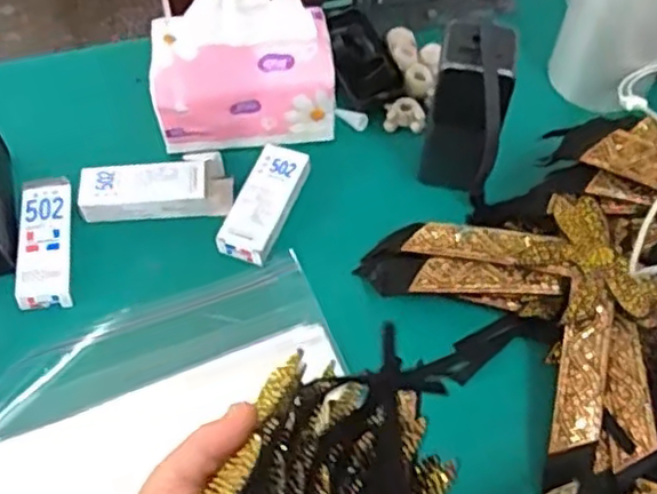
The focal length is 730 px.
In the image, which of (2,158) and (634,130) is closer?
(634,130)

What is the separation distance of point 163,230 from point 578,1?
14.92 inches

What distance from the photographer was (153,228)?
58.7 cm

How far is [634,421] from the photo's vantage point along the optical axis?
1.528 feet

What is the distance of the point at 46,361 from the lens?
1.684ft

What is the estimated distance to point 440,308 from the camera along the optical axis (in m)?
0.534

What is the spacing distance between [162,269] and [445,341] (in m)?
0.223

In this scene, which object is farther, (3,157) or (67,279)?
(3,157)

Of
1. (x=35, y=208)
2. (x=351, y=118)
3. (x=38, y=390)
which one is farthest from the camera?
(x=351, y=118)

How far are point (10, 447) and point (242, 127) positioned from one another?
30.3 cm

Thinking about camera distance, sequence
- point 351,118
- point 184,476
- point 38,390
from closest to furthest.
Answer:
point 184,476
point 38,390
point 351,118

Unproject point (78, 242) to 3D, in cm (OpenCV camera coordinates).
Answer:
(-19.6, -0.2, 57.1)

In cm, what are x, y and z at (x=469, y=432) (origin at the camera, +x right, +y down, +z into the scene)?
(9.8, 12.9, 49.9)

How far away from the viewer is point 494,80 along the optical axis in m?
0.501

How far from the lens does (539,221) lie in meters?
0.551

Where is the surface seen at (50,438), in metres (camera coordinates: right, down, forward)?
(-0.188, 0.129, 0.480)

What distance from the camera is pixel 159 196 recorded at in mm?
585

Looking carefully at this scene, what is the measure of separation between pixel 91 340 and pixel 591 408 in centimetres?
35.1

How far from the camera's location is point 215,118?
1.959 feet

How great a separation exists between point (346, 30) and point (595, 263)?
32.2cm

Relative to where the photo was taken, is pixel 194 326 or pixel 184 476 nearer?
pixel 184 476

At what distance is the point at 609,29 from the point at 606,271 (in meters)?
0.219

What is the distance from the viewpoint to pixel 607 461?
46.2cm
